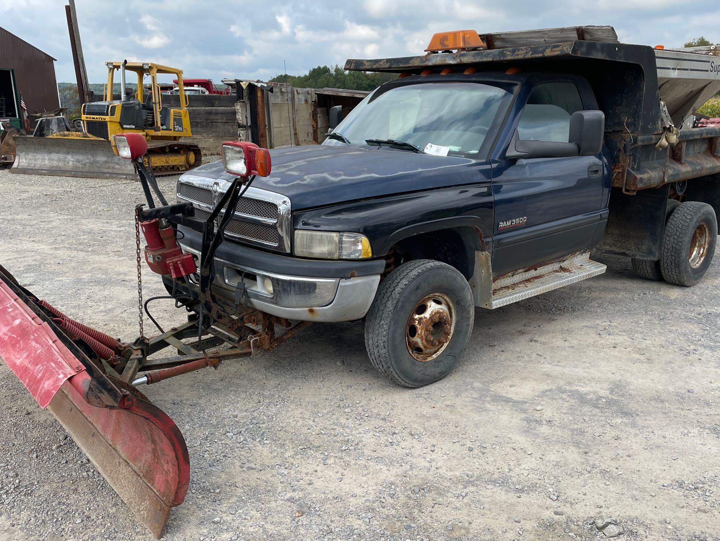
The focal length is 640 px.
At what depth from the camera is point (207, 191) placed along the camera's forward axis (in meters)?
4.17

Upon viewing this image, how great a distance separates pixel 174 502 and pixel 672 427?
2748 mm

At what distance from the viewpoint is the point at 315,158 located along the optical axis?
169 inches

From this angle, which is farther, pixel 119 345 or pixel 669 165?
pixel 669 165

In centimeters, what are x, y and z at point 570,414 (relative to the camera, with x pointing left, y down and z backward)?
(-126, 86, -382)

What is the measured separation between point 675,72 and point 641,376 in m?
3.11

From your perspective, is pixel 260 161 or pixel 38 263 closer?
pixel 260 161

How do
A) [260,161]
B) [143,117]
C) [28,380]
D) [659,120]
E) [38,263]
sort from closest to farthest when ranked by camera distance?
[28,380] → [260,161] → [659,120] → [38,263] → [143,117]

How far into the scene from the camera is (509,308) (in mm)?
5802

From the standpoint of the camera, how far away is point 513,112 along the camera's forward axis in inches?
177

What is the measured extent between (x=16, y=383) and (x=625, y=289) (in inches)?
212

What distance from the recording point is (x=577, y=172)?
493 centimetres

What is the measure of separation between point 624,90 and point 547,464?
346 cm

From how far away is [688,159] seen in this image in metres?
6.14

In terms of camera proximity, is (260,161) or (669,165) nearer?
(260,161)

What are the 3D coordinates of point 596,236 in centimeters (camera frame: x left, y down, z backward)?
(-196, -28, -535)

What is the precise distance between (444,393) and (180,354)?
5.89 ft

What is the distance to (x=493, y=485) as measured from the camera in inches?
123

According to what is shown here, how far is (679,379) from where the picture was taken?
14.1 ft

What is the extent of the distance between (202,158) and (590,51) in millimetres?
15180

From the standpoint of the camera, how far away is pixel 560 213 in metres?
4.84

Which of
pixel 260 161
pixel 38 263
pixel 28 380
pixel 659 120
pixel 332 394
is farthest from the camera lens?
pixel 38 263

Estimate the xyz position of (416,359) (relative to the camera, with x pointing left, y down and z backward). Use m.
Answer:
(-0.36, 0.57, -4.09)
